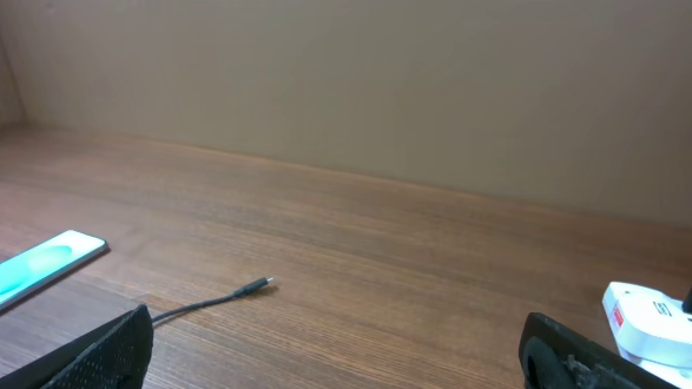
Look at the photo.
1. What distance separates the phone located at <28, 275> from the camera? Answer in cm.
approximately 37.2 cm
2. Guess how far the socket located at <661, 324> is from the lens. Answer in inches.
approximately 11.2 in
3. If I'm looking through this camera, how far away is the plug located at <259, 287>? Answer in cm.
approximately 37.9 cm
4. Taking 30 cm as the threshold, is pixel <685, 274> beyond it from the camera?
yep
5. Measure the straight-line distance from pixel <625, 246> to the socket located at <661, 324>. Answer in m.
approximately 0.229 m
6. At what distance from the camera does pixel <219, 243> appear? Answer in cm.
approximately 45.0 cm
